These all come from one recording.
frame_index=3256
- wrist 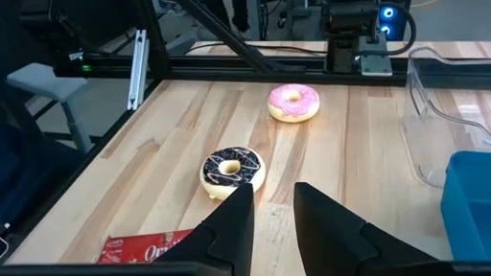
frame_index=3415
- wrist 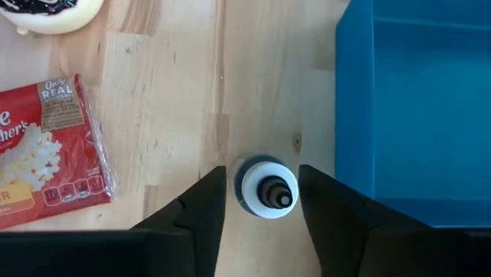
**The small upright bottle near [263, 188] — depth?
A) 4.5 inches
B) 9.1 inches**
A)

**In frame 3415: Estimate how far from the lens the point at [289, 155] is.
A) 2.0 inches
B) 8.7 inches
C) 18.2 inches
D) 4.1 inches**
B)

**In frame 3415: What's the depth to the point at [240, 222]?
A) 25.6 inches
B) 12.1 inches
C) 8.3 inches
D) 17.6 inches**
C)

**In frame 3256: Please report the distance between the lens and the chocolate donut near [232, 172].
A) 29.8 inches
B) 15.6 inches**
B)

